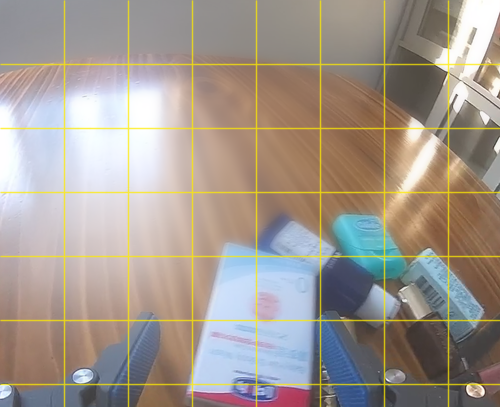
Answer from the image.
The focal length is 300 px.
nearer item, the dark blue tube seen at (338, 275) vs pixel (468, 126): the dark blue tube seen at (338, 275)
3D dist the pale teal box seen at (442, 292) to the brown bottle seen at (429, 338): 37 mm
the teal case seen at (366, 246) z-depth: 175 mm
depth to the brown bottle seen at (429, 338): 132 mm
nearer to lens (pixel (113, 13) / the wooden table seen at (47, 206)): the wooden table seen at (47, 206)
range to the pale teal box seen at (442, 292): 155 mm
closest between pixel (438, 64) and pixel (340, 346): pixel (340, 346)
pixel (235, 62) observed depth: 499 mm
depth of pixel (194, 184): 210 mm
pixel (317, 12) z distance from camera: 1002 mm
